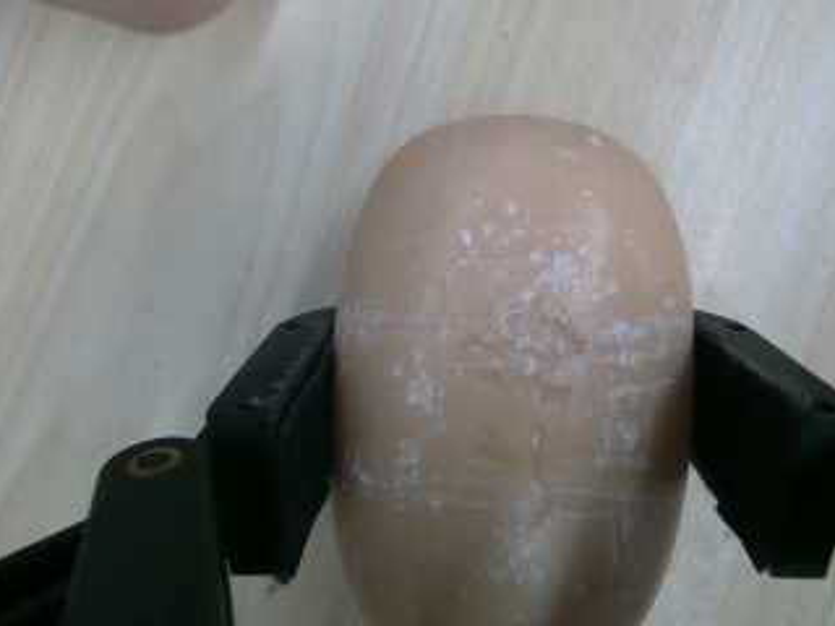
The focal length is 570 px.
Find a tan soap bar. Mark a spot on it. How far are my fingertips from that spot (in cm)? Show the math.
Where the fingertips would meet: pixel (505, 350), depth ≈ 11.4 cm
Tan soap bar: pixel (512, 332), depth ≈ 7.4 cm
Forward = object depth - fingertip depth = 7.4 - 11.4 = -4.0 cm
Right of the fingertips ≈ -0.2 cm
Down from the fingertips ≈ -0.5 cm
Total distance = sqrt(forward^2 + right^2 + down^2) = sqrt((-4.0)^2 + (-0.2)^2 + (-0.5)^2) = 4.0 cm
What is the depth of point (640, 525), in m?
0.077
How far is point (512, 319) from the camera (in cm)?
7.4
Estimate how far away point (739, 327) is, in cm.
8.9
